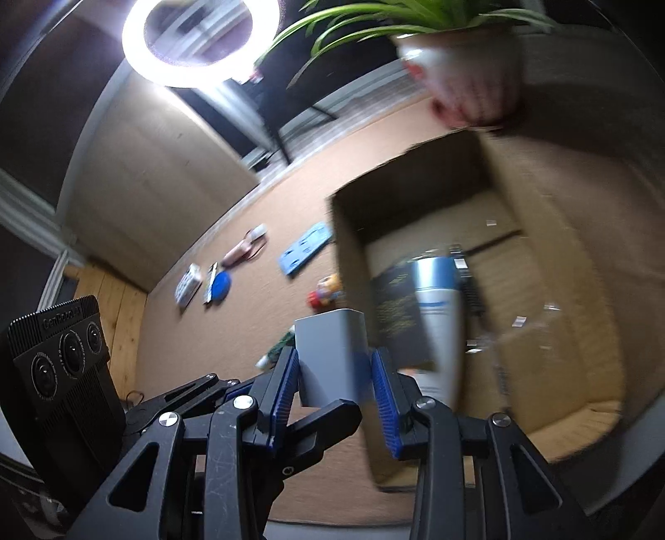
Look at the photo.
Input: In this image, which is closer: the spot at pixel <479, 389> or the spot at pixel <424, 201>? Answer in JSON.
Output: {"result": "spot at pixel <479, 389>"}
Input: what is distance of the spot at pixel <447, 306> to the camera
Measure in centimetres. Answer in JSON.
Output: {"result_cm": 17.4}
Input: Does the spot at pixel <263, 303> or the spot at pixel <469, 400> sit farther from the camera? Answer in JSON.
Output: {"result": "spot at pixel <263, 303>"}
Input: The spot at pixel <191, 435> closer than the spot at pixel <445, 319>? Answer in JSON.
Output: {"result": true}
